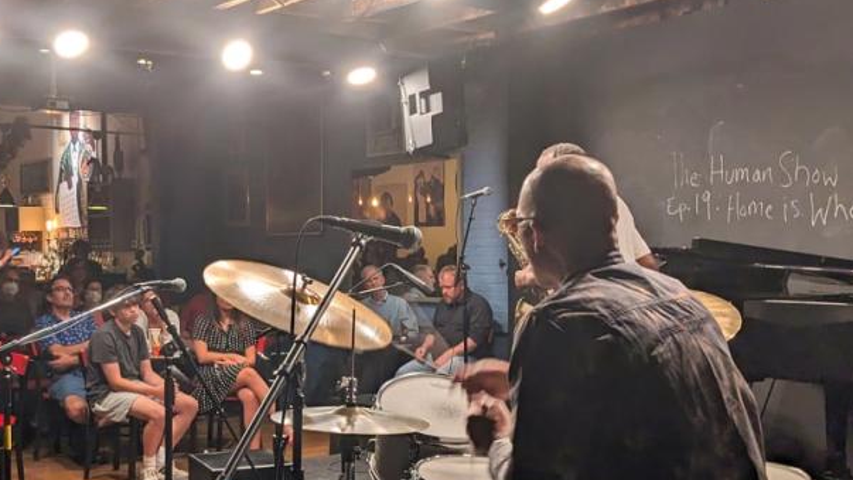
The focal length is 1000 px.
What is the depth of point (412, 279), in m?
3.078
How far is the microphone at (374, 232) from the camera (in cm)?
268.0
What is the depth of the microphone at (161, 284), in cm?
332.6
